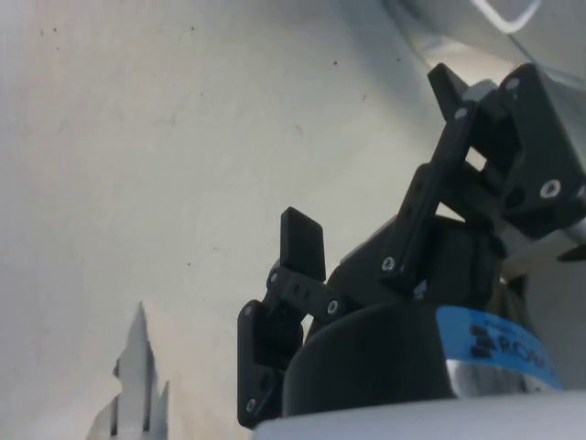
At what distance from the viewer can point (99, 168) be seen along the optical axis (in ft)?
1.803

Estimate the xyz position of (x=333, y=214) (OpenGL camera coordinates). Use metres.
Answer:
(0.046, 0.019, -0.654)

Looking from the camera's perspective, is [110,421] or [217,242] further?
[110,421]

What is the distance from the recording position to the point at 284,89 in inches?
22.22

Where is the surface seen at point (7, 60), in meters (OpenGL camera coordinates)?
(-0.247, 0.146, -0.482)

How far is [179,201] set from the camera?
59.0cm

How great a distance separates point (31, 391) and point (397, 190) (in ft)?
1.599

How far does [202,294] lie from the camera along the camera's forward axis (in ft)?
2.148

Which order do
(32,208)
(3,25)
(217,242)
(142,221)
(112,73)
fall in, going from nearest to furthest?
(3,25) → (112,73) → (32,208) → (142,221) → (217,242)

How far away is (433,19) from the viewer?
53.2 centimetres

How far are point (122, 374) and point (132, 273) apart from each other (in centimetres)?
14.2

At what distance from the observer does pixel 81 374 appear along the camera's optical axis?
0.658m

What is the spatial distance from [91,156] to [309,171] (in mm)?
227

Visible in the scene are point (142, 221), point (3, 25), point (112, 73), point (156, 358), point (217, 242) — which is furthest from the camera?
point (156, 358)

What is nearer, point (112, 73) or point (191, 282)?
point (112, 73)

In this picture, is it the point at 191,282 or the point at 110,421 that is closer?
the point at 191,282

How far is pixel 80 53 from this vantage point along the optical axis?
49.6 centimetres

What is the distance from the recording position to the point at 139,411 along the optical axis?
2.319 ft

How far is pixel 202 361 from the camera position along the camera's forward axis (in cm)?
70.0

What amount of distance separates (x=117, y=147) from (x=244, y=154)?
0.413 feet

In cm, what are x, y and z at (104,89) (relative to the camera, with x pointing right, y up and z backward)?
(-17.5, 12.9, -51.6)

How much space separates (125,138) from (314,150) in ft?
0.644

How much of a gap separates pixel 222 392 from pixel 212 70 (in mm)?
416
